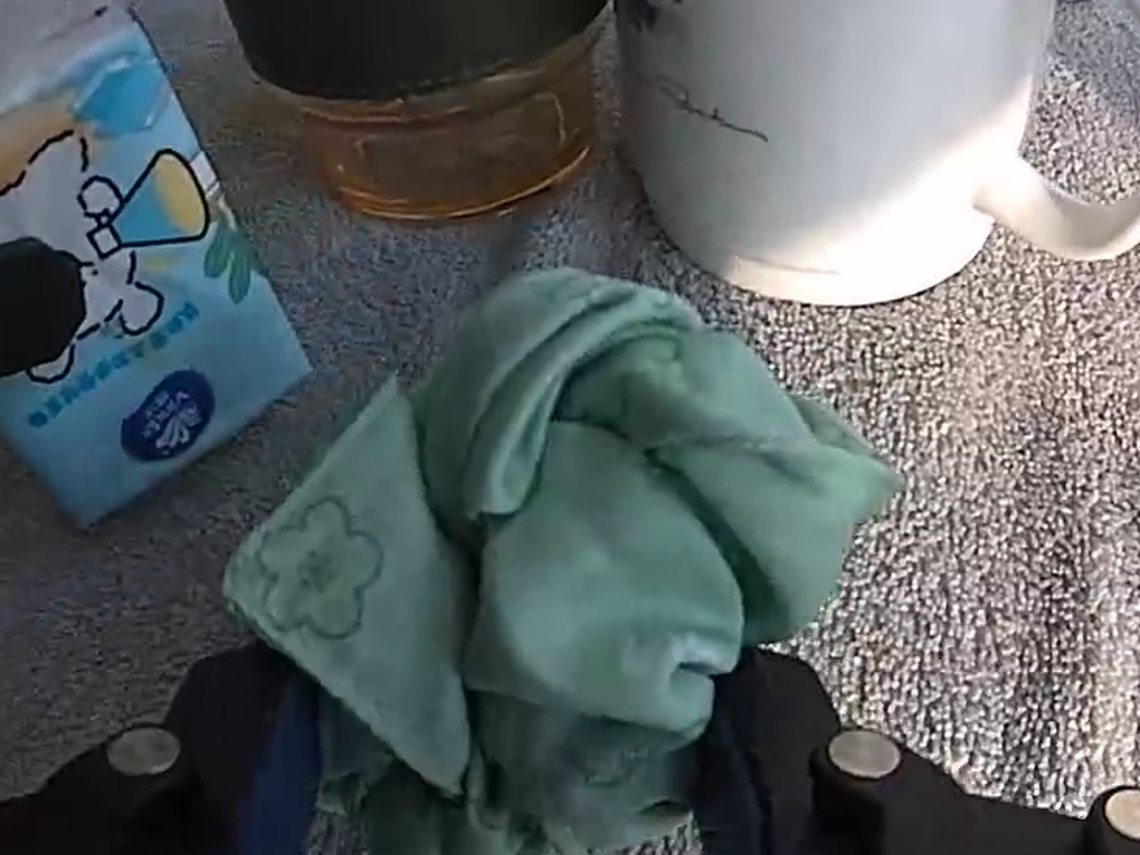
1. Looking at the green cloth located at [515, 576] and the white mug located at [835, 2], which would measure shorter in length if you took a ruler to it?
the green cloth
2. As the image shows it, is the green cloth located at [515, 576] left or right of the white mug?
left
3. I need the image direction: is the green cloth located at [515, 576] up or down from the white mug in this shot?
down
